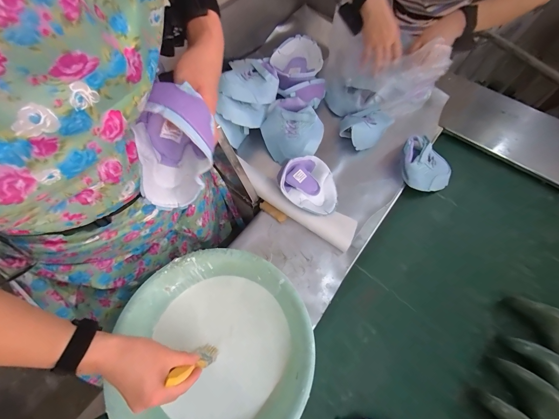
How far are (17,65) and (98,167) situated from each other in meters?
0.12

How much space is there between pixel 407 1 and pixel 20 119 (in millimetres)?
928

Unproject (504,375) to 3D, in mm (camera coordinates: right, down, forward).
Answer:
(418, 309, 483)

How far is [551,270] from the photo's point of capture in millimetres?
594

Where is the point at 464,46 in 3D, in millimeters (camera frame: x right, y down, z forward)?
(462, -407, 659)

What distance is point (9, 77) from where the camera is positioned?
5.90 inches

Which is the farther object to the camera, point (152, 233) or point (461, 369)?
point (461, 369)

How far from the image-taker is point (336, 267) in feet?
1.87

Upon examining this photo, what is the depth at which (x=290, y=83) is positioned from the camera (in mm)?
730

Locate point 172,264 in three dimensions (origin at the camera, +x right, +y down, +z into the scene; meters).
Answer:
(-0.185, 0.095, 0.448)

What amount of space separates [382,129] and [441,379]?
22.02 inches

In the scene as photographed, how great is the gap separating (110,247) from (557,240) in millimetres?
961

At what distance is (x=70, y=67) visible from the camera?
16.8cm

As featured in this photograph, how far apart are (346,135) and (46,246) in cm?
63.7

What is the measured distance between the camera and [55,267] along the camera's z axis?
1.286 feet

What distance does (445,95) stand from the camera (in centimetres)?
77.5

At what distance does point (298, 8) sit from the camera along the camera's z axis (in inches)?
34.39

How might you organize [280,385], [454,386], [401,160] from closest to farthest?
1. [280,385]
2. [454,386]
3. [401,160]

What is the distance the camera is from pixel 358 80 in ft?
2.33

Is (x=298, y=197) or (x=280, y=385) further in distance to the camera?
(x=298, y=197)

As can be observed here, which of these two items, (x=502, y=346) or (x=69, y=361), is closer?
(x=69, y=361)

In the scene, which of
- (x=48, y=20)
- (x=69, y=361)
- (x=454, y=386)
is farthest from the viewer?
(x=454, y=386)

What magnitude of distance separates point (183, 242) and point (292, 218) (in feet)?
0.81
